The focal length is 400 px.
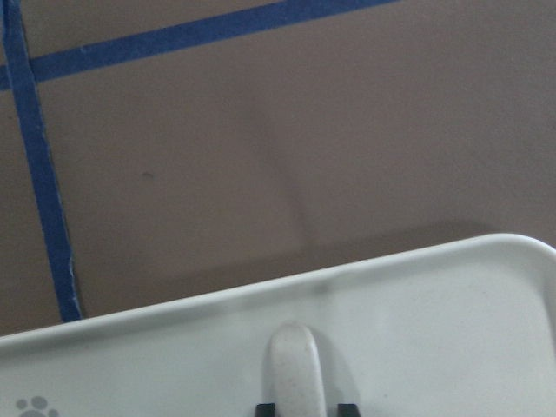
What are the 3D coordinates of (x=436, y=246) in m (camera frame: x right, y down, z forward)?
(0.061, 0.014, 0.155)

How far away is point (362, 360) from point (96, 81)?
0.15 metres

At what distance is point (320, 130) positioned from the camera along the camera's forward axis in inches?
6.32

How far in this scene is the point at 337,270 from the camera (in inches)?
6.16

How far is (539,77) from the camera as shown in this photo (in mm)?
161

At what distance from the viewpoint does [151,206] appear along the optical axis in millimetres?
161

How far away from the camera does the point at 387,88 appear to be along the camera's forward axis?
16.1 centimetres

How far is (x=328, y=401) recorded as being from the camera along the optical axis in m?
0.16

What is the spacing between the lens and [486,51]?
16.1 cm

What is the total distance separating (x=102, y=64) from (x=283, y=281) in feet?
0.37

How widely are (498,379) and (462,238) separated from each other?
57 mm

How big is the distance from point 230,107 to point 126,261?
0.242 ft

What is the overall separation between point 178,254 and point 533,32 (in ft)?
0.55

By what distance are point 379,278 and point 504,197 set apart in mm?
60

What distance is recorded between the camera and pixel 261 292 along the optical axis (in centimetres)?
15.7

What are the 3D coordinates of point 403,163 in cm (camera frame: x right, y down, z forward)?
(5.0, -1.9, 16.1)

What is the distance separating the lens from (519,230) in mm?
161

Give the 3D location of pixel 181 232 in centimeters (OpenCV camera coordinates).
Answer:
(-3.9, 0.9, 16.1)
